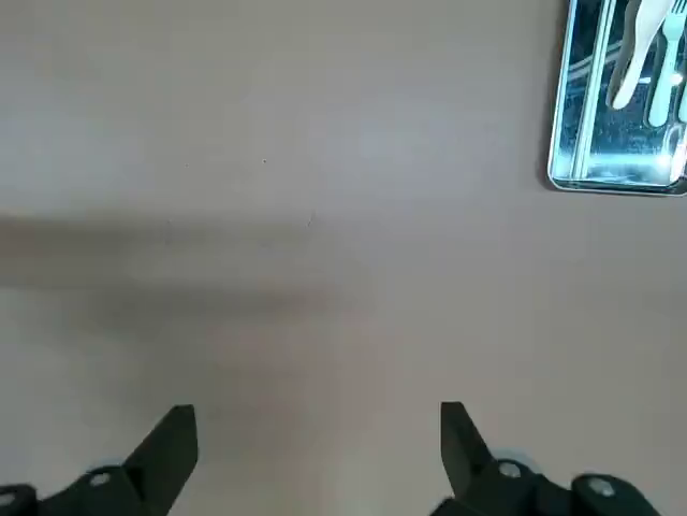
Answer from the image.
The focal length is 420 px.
More than 30 cm between the camera and the spot at pixel [205, 450]? Return a boolean.
True

Estimate depth: the spot at pixel [284, 292]. In cm, please.
58.1 cm

How far is the spot at pixel [370, 323] to the spot at pixel [471, 307] in cm?
14.4 cm

Give an estimate of the distance between the spot at pixel [454, 167] and the spot at pixel [284, 292]. In cm, please.
28.7 cm

Estimate how far from the lens the spot at pixel [611, 31] is. In cm, please.
52.2 cm

I want to know how far the spot at pixel [611, 31] is from the spot at pixel [629, 283]. In cm, please.
33.4 cm

How far away from the viewer does the spot at pixel [454, 167] sit in cm?
55.3 cm

